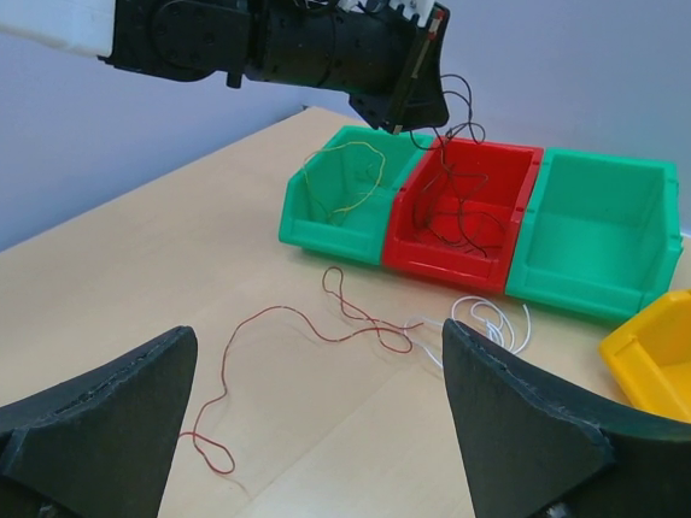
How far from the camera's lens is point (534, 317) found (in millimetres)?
436

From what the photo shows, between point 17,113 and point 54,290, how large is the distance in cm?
25.5

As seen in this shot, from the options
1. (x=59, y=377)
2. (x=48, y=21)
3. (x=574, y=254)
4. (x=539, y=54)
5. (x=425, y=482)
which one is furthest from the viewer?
(x=539, y=54)

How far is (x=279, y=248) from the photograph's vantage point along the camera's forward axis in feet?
1.813

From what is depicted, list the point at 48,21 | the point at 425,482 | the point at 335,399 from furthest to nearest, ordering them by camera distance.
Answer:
the point at 335,399 → the point at 425,482 → the point at 48,21

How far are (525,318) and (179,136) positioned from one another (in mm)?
606

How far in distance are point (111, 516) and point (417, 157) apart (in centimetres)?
48.2

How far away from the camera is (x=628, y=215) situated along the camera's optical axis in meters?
0.506

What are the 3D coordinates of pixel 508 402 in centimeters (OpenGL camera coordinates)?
(3.2, -2.8, -9.4)

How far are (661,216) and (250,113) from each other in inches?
25.93

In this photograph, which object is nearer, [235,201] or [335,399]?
[335,399]

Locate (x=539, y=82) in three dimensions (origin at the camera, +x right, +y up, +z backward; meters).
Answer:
(0.224, 0.204, -0.558)

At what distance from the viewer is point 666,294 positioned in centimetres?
34.3

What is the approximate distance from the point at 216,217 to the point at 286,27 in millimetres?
357

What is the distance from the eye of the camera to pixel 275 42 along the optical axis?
0.300m

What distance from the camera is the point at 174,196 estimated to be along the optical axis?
67.0 cm

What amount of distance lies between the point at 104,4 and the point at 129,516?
258mm

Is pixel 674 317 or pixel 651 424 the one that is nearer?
pixel 651 424

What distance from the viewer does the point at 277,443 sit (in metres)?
0.361

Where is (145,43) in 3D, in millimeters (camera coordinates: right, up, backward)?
(-114, 122, -269)

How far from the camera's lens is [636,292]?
389mm

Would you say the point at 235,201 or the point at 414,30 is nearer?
the point at 414,30

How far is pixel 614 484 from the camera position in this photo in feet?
0.190
